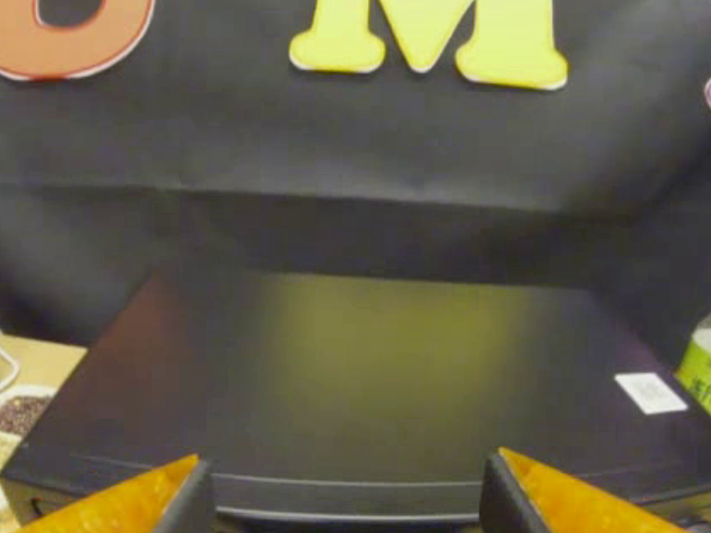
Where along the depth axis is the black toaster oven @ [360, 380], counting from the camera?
about 0.313 meters
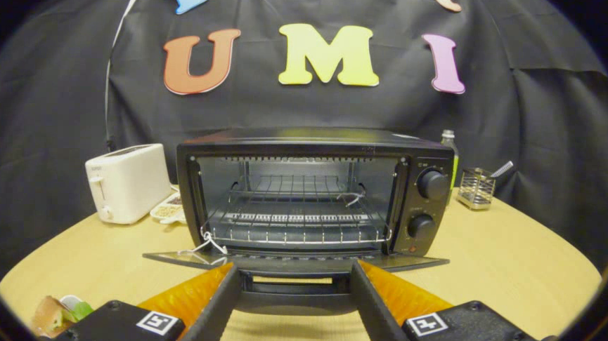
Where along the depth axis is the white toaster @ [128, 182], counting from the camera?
about 0.404 meters
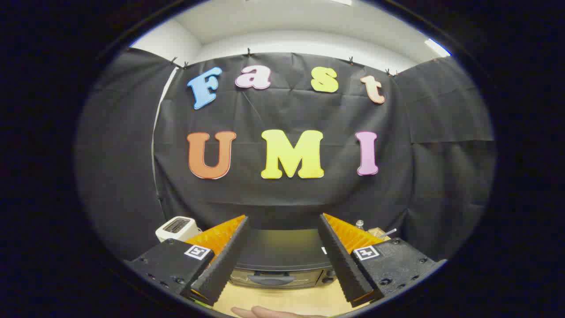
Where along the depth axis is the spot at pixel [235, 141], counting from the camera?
about 0.820 meters
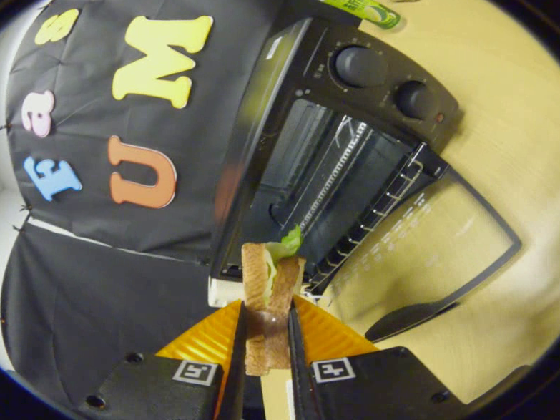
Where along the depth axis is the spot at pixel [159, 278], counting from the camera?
about 0.847 meters
